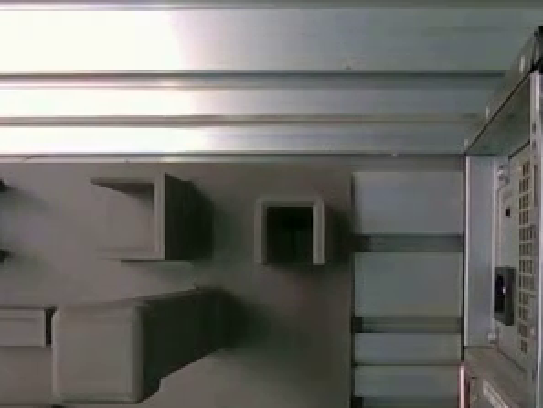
Input: What is the true 3D distance from the spot at pixel (138, 277) to the spot at pixel (414, 397) (m)? Roughly is fine. Answer in JSON.
Output: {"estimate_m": 0.15}
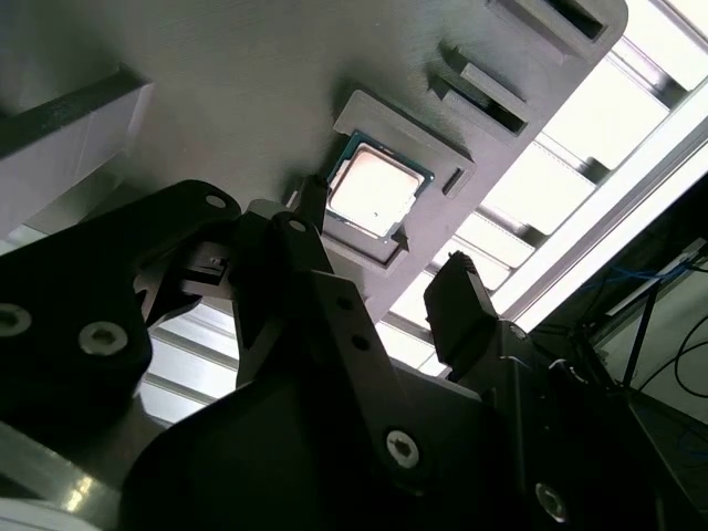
Input: What is the true 3D distance from the spot at pixel (568, 148) to the spot at pixel (580, 377) (m)? Roughly is fine. Answer in JSON.
Output: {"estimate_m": 0.12}
